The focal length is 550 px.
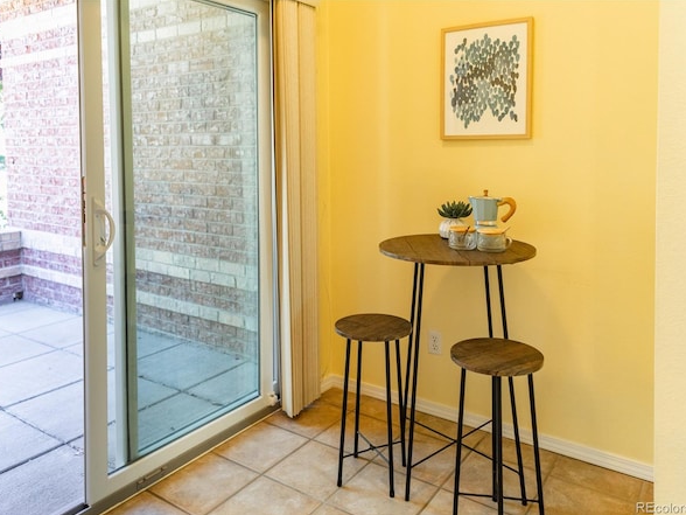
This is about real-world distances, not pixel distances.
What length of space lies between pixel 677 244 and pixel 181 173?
1.85 meters

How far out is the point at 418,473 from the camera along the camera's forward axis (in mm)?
2338

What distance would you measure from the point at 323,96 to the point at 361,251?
0.86 meters

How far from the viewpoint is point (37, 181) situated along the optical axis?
14.2ft

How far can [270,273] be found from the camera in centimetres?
275

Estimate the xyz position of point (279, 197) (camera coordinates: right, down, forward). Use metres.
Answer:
(-0.31, -0.29, 2.67)

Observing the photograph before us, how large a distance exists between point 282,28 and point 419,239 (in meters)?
1.16

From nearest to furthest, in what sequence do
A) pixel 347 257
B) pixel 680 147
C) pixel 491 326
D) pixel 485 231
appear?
pixel 680 147
pixel 485 231
pixel 491 326
pixel 347 257

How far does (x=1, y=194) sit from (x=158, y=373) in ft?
10.7

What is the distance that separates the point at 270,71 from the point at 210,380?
4.89 ft

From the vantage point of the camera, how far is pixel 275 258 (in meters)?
2.74

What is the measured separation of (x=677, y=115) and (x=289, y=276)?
1.89 meters

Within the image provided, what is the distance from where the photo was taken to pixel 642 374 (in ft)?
7.40

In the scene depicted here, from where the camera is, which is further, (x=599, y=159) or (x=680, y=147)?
(x=599, y=159)

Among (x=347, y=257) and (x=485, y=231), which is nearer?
(x=485, y=231)

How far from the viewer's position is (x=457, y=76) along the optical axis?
254 cm

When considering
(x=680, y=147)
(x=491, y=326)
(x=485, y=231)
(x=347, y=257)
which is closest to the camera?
(x=680, y=147)

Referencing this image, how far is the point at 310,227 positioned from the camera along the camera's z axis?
282cm

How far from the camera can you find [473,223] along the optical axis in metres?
2.55

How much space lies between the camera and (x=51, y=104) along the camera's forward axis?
4100 millimetres

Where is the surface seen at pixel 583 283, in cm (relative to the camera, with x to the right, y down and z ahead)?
(103, 11, 235)

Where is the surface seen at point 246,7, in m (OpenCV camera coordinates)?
(-0.44, -1.14, 2.51)

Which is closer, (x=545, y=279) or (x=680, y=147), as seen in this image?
(x=680, y=147)
